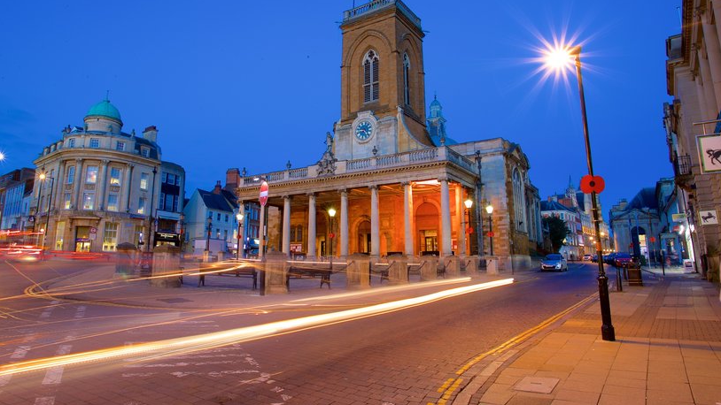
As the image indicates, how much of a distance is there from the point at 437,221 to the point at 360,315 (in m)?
32.3

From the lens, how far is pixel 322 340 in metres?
7.93

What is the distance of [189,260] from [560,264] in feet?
120

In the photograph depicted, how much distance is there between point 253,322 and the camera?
981 cm

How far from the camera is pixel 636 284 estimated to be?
20.7 metres

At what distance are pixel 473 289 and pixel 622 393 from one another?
50.8 ft

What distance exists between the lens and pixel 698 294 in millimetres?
16606

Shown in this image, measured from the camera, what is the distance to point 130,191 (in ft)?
180

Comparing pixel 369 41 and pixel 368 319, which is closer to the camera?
pixel 368 319

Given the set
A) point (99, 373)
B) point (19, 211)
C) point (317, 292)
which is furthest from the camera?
point (19, 211)

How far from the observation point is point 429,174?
3455cm

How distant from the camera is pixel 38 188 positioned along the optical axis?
5620 cm

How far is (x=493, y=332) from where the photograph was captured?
9048 mm

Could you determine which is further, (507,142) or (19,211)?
(19,211)

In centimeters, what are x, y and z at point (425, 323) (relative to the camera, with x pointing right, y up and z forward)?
(160, -301, 1022)

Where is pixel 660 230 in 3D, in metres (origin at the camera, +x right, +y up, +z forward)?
(53.56, -5.03, 76.17)

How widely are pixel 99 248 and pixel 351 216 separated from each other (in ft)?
109

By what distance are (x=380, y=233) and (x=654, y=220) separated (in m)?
61.7

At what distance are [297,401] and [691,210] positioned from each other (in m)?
39.0

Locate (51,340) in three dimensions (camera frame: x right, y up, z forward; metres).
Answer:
(-5.72, -2.57, 7.23)

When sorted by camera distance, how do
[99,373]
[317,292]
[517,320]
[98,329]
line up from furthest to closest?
[317,292] > [517,320] > [98,329] > [99,373]

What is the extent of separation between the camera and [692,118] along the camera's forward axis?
23.0 meters
